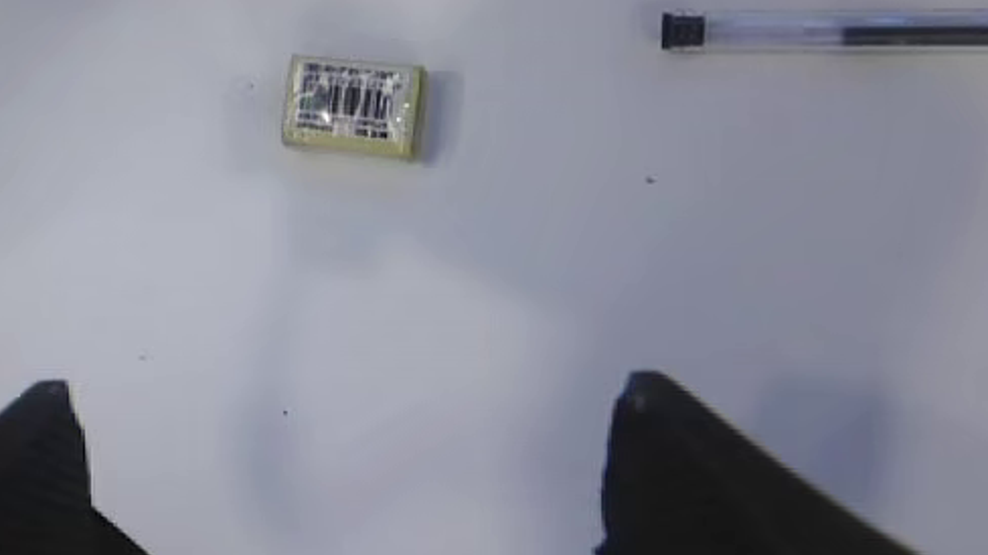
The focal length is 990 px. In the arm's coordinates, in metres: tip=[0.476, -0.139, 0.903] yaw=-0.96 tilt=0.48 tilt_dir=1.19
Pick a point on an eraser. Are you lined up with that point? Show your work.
Eraser: pixel (355, 108)
Spot straight below the gripper: (464, 288)
Offset right in the picture ≈ -0.023 m
Offset up in the picture ≈ 0.042 m
Picture right, in the arm's axes = (cos(yaw), sin(yaw)) = (cos(-0.96), sin(-0.96)) = (0.574, -0.819)
Picture up, in the arm's axes = (-sin(yaw), cos(yaw)) = (0.819, 0.574)
Move = offset right × picture right + offset up × picture up = -0.023 × (0.574, -0.819) + 0.042 × (0.819, 0.574) = (0.021, 0.043) m
Target = tip + move = (0.476, -0.139) + (0.021, 0.043) = (0.497, -0.096) m
Distance to move = √(0.021² + 0.043²) = 0.048 m
Lined up (within 0.02 m)? 0.048 ≥ 0.02, so no
